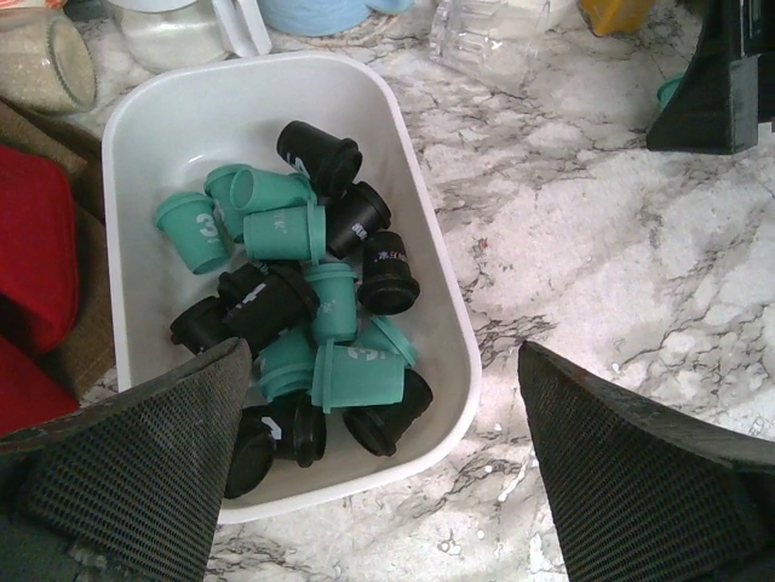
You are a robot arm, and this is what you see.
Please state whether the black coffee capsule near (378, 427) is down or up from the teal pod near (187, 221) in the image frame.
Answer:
Down.
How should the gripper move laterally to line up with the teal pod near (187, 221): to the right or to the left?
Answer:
Left.
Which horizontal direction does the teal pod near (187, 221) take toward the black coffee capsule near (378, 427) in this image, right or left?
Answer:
Right.
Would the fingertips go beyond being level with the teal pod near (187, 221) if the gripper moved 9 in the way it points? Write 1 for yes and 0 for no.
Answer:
1
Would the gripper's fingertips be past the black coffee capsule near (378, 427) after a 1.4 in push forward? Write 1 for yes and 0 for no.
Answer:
1
